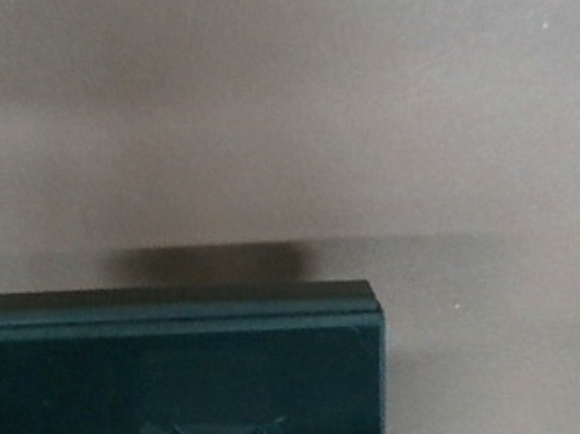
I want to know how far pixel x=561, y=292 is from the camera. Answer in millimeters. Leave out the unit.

170

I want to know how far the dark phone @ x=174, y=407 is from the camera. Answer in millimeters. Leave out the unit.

126

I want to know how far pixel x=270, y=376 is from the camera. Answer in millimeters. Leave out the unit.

125

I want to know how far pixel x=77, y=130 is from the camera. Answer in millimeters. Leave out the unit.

148

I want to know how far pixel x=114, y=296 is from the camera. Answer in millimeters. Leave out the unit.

130

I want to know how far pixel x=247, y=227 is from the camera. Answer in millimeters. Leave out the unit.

159

